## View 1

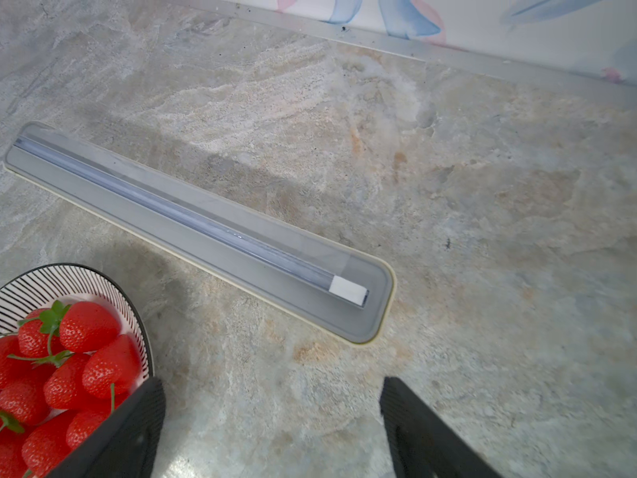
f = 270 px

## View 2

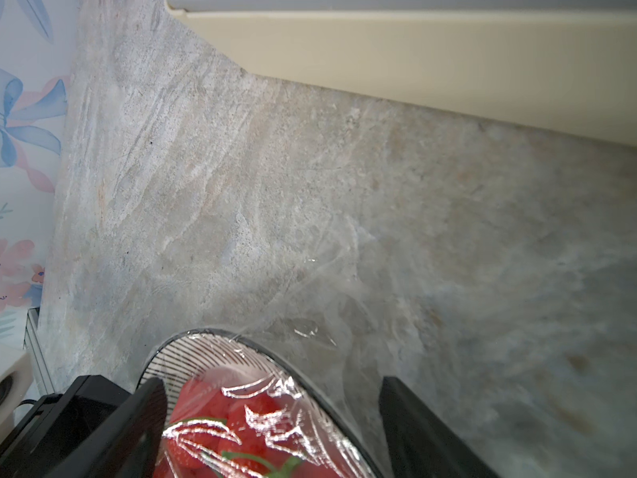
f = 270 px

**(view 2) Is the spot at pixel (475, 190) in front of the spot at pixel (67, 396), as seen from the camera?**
yes

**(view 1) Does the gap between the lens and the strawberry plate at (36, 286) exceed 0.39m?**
no

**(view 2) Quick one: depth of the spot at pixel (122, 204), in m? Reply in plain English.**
The picture puts the spot at pixel (122, 204) at a depth of 0.263m.

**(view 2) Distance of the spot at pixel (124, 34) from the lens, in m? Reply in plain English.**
The spot at pixel (124, 34) lies at roughly 0.268m from the camera.

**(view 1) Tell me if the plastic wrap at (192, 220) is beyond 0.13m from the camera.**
yes

